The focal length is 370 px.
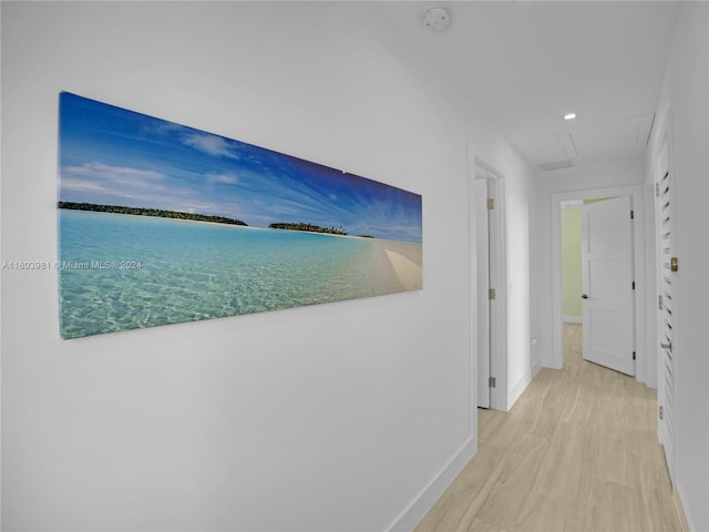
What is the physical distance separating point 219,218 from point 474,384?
226 cm

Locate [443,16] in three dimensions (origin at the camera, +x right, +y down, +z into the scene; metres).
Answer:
(0.42, -1.17, 1.71)

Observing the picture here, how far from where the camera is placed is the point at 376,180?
167cm

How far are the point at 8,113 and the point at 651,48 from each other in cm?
282

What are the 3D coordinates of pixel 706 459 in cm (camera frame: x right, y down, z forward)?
(132, 72, 137)

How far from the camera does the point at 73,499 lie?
79 centimetres

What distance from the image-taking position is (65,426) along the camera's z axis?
2.55ft

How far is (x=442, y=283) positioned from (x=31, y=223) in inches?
75.9

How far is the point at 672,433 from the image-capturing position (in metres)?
2.15

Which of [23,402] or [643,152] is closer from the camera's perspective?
[23,402]

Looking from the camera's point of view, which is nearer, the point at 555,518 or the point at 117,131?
the point at 117,131

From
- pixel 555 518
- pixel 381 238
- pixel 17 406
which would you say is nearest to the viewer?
pixel 17 406

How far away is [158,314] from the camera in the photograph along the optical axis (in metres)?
0.90

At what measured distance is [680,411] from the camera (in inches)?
74.3

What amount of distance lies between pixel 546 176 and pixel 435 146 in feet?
10.4

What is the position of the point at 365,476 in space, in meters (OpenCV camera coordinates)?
(0.05, 0.91, 1.59)

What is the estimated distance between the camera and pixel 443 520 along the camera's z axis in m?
1.97

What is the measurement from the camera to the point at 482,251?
11.1 ft

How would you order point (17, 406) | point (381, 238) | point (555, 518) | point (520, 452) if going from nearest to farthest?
point (17, 406) < point (381, 238) < point (555, 518) < point (520, 452)

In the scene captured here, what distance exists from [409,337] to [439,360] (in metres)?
0.41

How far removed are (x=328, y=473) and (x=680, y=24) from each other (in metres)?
2.55

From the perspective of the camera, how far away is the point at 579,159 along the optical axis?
4145 millimetres
